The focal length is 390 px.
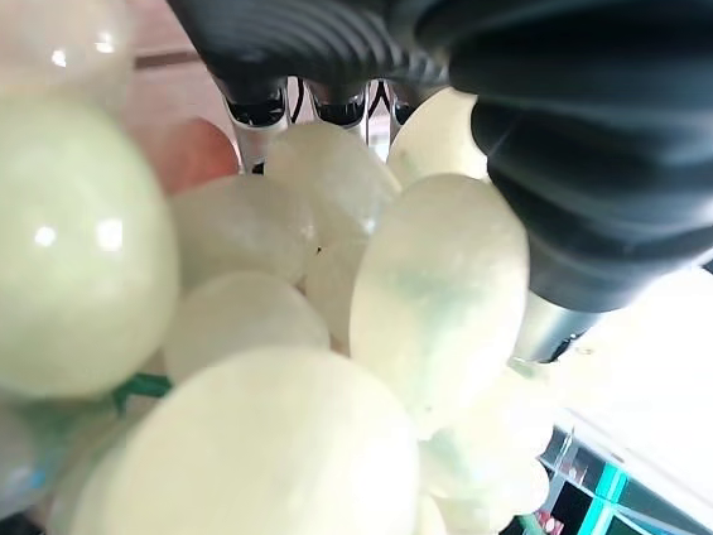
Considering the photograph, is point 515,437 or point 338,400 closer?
point 338,400

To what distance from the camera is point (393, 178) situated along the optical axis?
0.111 m

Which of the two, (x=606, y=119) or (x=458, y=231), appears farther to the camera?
(x=458, y=231)

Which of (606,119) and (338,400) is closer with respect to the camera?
(606,119)

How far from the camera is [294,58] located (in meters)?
0.082

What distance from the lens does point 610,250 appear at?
2.32 inches

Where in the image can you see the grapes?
[280, 338]

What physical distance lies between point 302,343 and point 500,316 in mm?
39

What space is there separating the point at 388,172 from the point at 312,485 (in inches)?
3.09

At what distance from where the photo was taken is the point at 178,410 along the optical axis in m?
0.069

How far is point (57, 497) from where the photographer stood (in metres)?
0.068

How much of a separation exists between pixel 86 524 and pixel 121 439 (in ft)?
0.042

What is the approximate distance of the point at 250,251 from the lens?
89 mm

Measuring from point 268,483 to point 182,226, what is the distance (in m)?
0.056

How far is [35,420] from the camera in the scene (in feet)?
0.236

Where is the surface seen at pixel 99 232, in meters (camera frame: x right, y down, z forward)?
(-0.043, -0.006, 0.070)

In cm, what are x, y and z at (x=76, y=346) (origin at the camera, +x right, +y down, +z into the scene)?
(-4.8, 1.4, 7.0)

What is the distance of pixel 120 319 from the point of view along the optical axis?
0.241 feet
